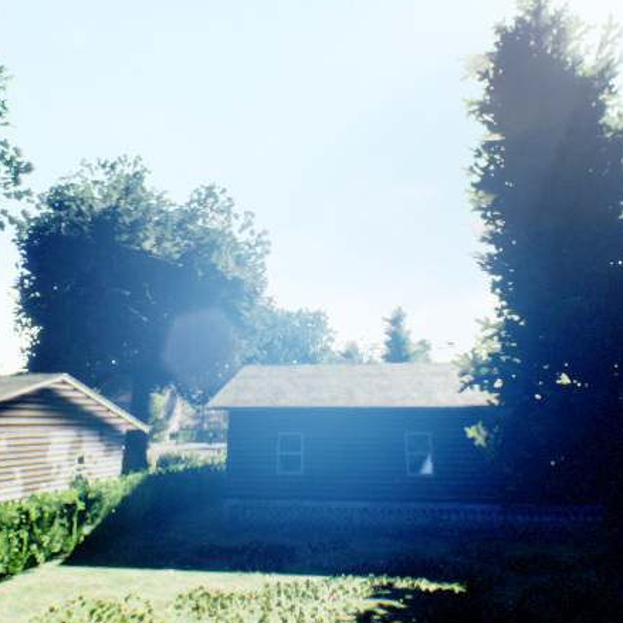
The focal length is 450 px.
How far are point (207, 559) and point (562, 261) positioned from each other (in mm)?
14509

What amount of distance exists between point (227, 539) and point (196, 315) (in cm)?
1907

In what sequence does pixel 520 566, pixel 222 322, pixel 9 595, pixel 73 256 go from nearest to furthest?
pixel 9 595 → pixel 520 566 → pixel 73 256 → pixel 222 322

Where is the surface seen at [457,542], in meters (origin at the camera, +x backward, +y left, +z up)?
(-16.89, -5.01, -7.84)

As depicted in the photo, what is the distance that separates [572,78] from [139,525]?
2375 centimetres

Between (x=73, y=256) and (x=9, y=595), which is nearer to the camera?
(x=9, y=595)

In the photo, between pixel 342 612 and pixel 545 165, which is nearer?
pixel 342 612

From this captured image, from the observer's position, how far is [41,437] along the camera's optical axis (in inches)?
734

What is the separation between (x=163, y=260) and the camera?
29824mm

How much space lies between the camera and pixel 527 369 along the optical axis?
15.8m

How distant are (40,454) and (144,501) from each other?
14.8 ft

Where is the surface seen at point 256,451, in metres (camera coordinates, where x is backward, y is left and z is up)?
(-19.00, 2.25, -5.50)

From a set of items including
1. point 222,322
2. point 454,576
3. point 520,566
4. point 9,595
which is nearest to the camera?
point 9,595

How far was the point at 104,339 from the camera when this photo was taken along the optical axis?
1237 inches

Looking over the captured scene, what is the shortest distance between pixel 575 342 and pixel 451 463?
6868mm

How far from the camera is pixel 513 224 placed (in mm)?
16228

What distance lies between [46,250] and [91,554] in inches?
700

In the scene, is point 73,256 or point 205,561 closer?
point 205,561

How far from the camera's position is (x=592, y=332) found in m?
13.8

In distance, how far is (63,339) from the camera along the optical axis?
118ft

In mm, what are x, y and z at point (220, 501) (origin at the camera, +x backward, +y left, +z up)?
(-24930, 4779, -9718)

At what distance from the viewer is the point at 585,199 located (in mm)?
14243

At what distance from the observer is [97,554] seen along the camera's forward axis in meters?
15.3
